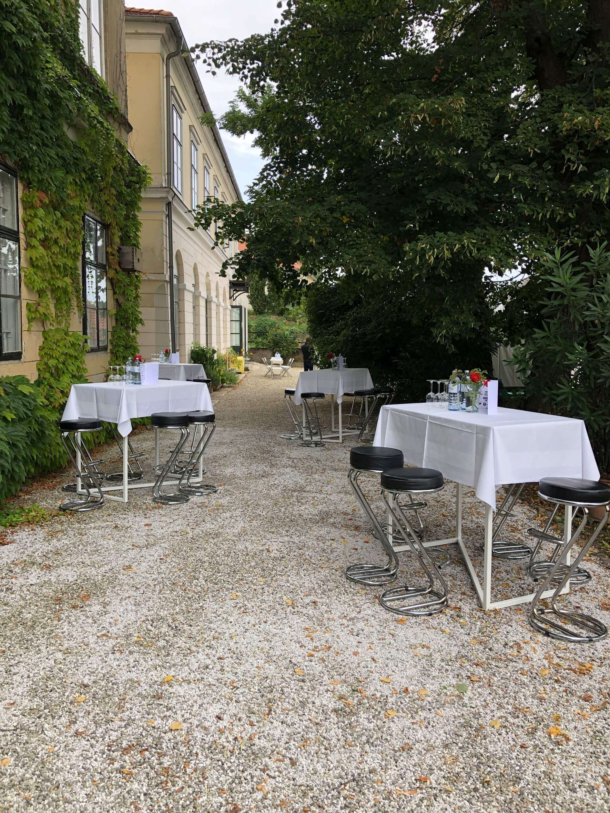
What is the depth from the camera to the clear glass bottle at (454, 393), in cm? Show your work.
Edges: (456, 380), (456, 411)
Real size across the view: about 20.2 cm
Size in pixels = 411 - 380 = 31 px
Focal length: about 610 px
Distance from the camera = focal length * real size / size in pixels = 610 * 20.2 / 31 = 397.5 cm
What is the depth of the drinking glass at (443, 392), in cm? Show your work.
Edges: (443, 379), (443, 408)
Real size across the view: about 20.5 cm
Size in pixels = 408 - 379 = 29 px
Distance from the camera = focal length * real size / size in pixels = 610 * 20.5 / 29 = 431.2 cm
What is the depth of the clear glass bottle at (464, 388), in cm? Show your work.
Edges: (465, 370), (463, 410)
Real size across the view: about 27.0 cm
Size in pixels = sqrt((465 - 463)^2 + (410 - 370)^2) = 40 px
Distance from the camera = focal length * real size / size in pixels = 610 * 27.0 / 40 = 411.8 cm
